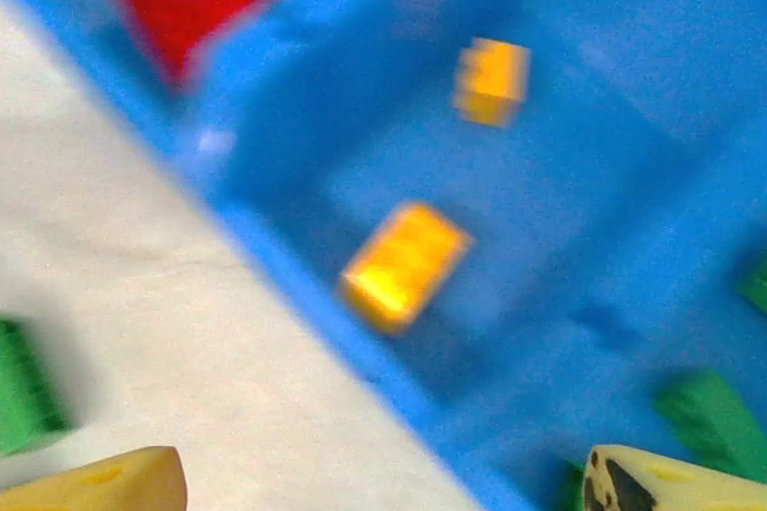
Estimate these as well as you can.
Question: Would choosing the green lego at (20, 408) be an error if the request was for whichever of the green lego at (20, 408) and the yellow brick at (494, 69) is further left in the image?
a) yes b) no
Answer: b) no

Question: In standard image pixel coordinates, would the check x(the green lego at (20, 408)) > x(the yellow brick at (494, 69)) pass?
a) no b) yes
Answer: a) no

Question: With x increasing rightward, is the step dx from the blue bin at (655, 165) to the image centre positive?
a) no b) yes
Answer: a) no

